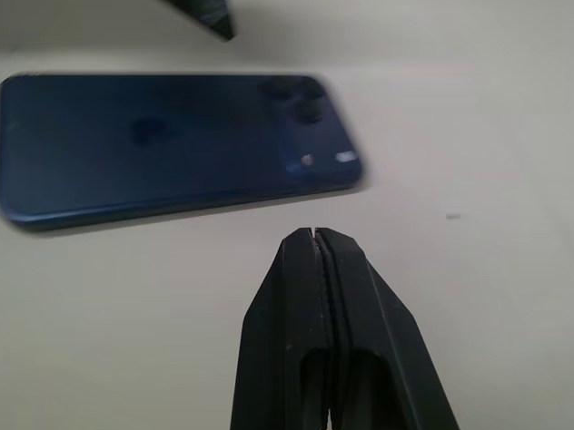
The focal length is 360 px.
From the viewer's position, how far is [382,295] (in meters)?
0.069

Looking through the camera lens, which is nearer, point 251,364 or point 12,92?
point 251,364

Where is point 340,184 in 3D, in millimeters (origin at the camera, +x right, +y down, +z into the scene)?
(28, -16, 188)

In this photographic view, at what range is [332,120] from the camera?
20.1 cm

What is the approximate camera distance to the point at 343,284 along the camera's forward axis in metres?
0.068

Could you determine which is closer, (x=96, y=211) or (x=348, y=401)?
(x=348, y=401)

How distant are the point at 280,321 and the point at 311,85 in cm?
17.6

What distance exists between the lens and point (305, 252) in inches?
3.10

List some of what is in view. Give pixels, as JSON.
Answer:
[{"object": "phone", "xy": [168, 147]}]

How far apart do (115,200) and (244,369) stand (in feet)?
0.351

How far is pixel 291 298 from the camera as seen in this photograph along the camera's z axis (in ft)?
0.215

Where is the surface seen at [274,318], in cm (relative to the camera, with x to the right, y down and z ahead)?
(-0.2, 1.9, 6.4)

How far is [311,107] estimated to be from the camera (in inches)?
7.89

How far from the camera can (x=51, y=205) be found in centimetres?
13.1

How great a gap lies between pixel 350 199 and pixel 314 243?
0.371ft

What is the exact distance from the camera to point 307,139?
0.622 feet

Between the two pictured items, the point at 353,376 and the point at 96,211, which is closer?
the point at 353,376

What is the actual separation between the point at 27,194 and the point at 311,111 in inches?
5.47
